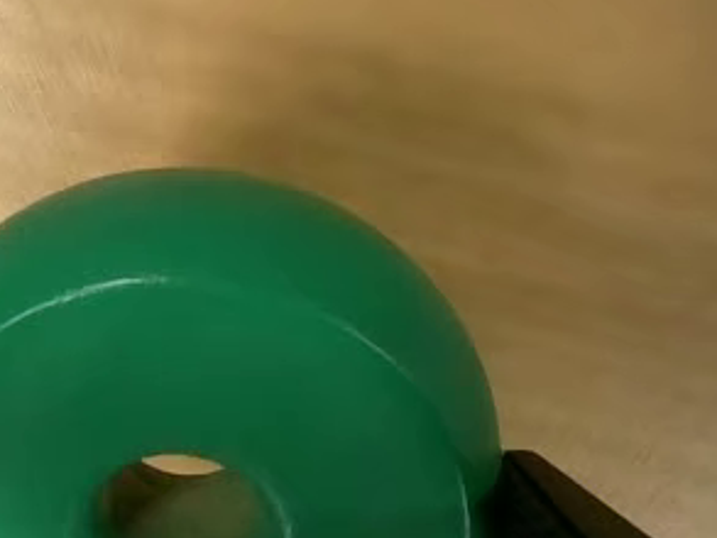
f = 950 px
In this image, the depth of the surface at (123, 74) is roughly 0.127 meters.
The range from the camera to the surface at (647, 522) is 0.158 meters.
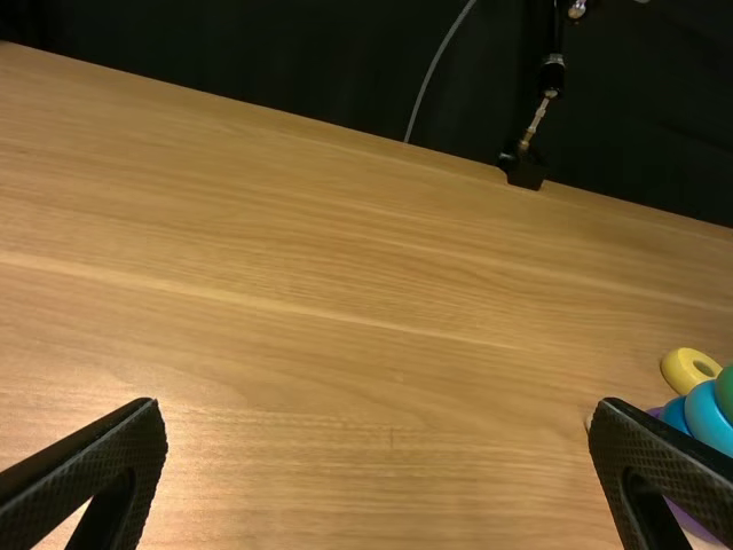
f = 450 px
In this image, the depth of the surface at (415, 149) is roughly 0.598 meters.
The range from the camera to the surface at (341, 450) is 0.239 meters.
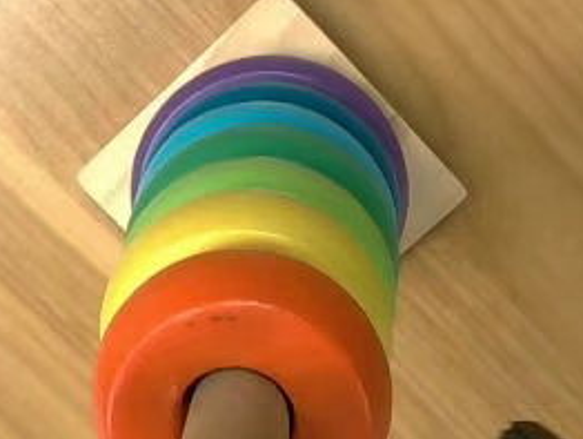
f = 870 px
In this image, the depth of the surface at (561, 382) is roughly 0.296 meters.
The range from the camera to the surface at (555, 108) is 0.271 meters.
